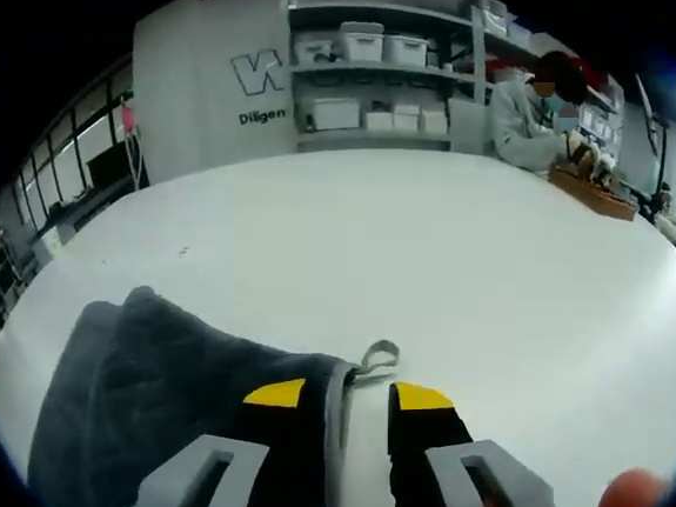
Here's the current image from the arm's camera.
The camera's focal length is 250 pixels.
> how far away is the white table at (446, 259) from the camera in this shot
approx. 24.2 cm
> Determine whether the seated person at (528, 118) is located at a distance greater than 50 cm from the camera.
yep
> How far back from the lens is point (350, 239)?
approx. 28.6 cm
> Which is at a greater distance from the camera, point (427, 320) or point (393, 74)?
point (393, 74)
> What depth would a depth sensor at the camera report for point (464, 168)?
approx. 59.8 cm
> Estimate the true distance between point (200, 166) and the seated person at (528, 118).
approx. 263.5 cm
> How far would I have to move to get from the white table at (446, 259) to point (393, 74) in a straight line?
approx. 242.8 cm
